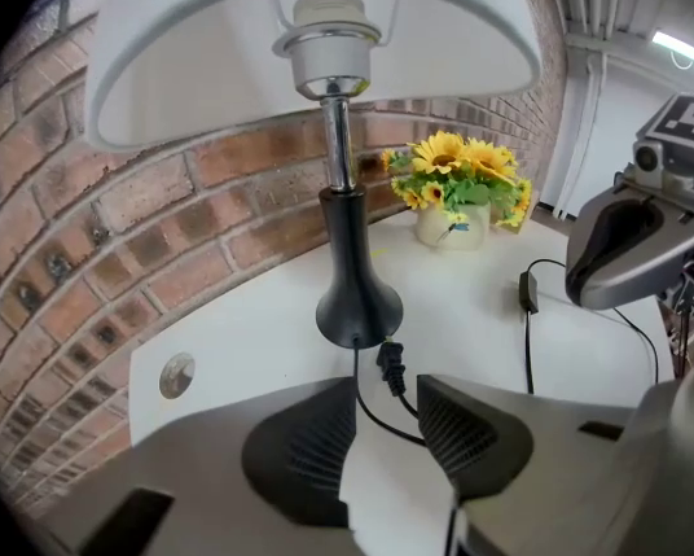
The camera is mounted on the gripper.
| sensor-to-plug at (392, 359) distance (cm) | 14.5 |
| proximity winner the lamp at (342, 235) vs point (519, 290) | lamp at (342, 235) |
| distance from camera to point (479, 316) (cm) | 18.6 |
| farther-by point (417, 288) vs point (446, 208) (cm) | 3.5 |
| camera range to point (490, 350) (cm) | 15.6 |
| distance camera to point (301, 331) (cm) | 20.7 |
| camera-to-point (430, 349) distance (cm) | 17.0 |
